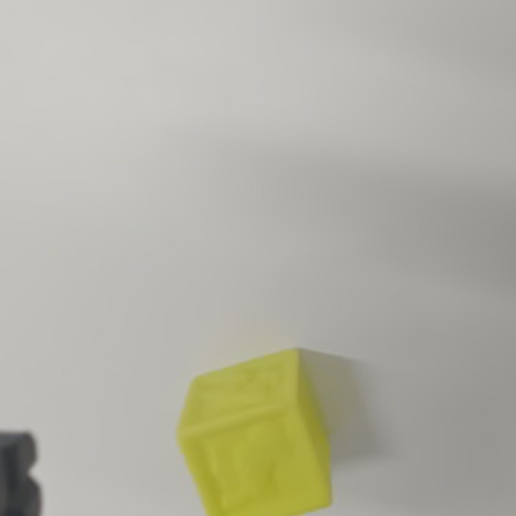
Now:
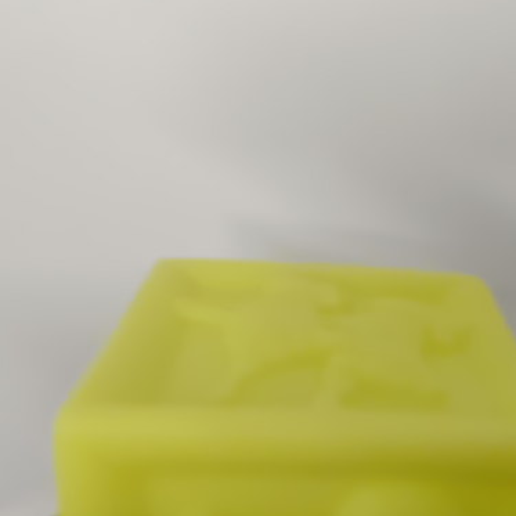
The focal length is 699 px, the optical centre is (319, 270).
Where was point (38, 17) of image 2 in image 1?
[89, 330]
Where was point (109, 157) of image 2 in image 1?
[139, 374]
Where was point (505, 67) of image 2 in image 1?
[292, 277]
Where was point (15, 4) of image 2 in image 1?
[79, 329]
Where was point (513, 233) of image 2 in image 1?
[329, 341]
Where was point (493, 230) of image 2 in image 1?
[319, 343]
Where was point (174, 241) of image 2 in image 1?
[181, 399]
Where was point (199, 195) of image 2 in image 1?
[184, 376]
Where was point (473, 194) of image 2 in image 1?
[303, 331]
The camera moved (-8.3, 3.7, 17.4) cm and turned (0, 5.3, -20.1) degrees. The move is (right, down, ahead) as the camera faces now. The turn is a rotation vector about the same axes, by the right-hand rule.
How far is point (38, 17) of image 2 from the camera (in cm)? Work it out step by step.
Match in image 1: (89, 330)
Lens distortion: small
Corrected for the turn = (89, 330) rotated by (0, -5.3, 20.1) degrees = (9, 235)
Shift in y = 235 - 17 = 218 px
Pixels from centre = 235 - 270 = -35 px
Depth = (focal length × move down - pixels from centre × move ahead) / shift = (699 × 3.7 - (-35) × 17.4) / 218 = (2586.3 - (-609)) / 218 = 3195.3 / 218 = 14.7 cm
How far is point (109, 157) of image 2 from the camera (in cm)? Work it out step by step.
Match in image 1: (139, 374)
Lens distortion: small
Corrected for the turn = (139, 374) rotated by (0, -5.3, 20.1) degrees = (44, 295)
Shift in y = 295 - 157 = 138 px
Pixels from centre = 295 - 270 = 25 px
Depth = (focal length × move down - pixels from centre × move ahead) / shift = (699 × 3.7 - 25 × 17.4) / 138 = (2586.3 - 435) / 138 = 2151.3 / 138 = 15.6 cm
